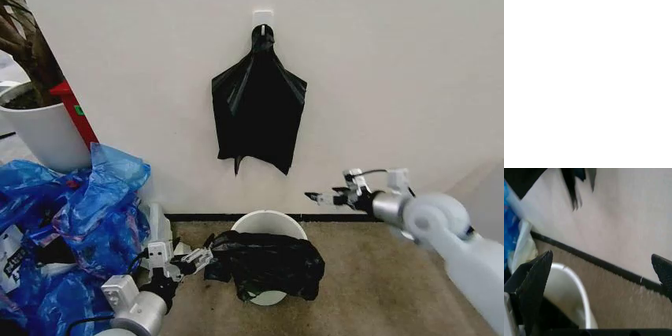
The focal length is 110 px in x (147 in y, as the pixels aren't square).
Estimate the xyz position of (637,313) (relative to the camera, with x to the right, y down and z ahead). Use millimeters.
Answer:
(201, 189, 465)

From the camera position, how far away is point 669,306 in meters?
0.44

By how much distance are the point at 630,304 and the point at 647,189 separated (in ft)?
1.20

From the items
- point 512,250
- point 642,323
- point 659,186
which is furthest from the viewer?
point 512,250

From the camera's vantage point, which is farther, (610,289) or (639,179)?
(610,289)

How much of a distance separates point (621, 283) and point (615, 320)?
124mm

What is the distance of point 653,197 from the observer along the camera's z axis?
247 millimetres

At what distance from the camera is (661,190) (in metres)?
0.23

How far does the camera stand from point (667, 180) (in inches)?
8.40

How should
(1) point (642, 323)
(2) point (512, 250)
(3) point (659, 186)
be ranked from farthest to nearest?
(2) point (512, 250), (1) point (642, 323), (3) point (659, 186)

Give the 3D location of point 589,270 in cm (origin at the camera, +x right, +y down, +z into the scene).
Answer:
(0.9, 7.4, 59.9)

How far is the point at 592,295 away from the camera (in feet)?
1.79

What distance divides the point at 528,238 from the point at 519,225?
0.11m

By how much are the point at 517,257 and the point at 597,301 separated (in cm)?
45.8

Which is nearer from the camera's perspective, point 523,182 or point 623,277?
point 523,182

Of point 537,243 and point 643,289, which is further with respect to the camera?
point 537,243

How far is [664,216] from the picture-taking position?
0.26 m

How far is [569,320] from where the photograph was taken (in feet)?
1.64

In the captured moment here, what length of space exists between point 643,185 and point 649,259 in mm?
210

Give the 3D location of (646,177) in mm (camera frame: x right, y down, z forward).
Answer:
(117, -112, 227)

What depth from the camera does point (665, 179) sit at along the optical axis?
214mm

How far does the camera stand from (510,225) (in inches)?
25.43

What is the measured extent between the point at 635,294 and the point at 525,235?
0.63 m
